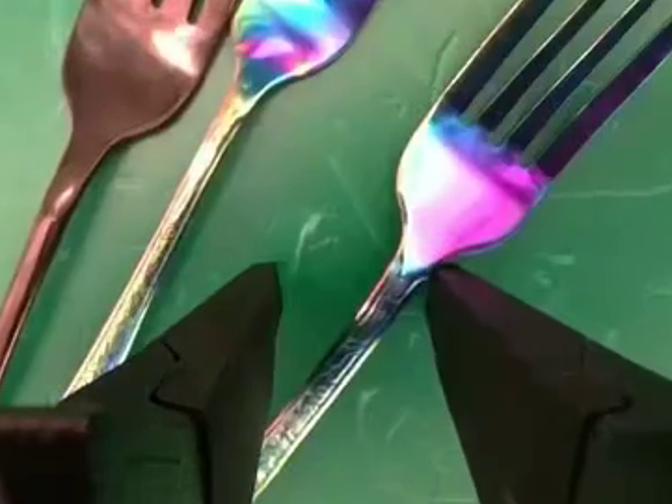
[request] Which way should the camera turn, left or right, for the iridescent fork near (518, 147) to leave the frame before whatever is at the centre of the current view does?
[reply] Left
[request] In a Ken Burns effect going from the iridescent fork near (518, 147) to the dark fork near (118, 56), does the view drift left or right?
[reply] Left
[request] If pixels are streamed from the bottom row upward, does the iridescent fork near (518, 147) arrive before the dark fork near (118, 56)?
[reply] Yes
